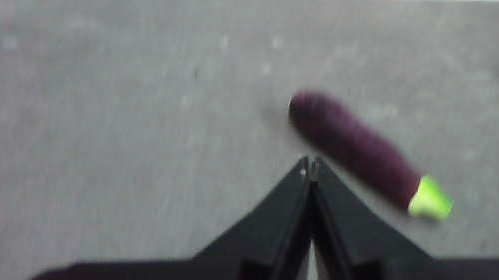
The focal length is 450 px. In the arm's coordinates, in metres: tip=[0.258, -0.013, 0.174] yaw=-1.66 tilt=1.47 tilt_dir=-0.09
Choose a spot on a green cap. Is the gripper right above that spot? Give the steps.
Green cap: pixel (430, 202)
Where the gripper would land: below the picture
Offset right in the picture ≈ 0.096 m
Offset up in the picture ≈ 0.145 m
Picture right, in the arm's axes = (cos(yaw), sin(yaw)) = (cos(-1.66), sin(-1.66)) = (-0.089, -0.996)
Picture up, in the arm's axes = (-sin(yaw), cos(yaw)) = (0.996, -0.089)
Move = offset right × picture right + offset up × picture up = 0.096 × (-0.089, -0.996) + 0.145 × (0.996, -0.089) = (0.136, -0.109) m
Goal = tip + move = (0.258, -0.013) + (0.136, -0.109) = (0.394, -0.122) m
Length of the move = √(0.136² + (-0.109)²) = 0.174 m
Lined up (within 0.02 m)? 0.174 ≥ 0.02, so no
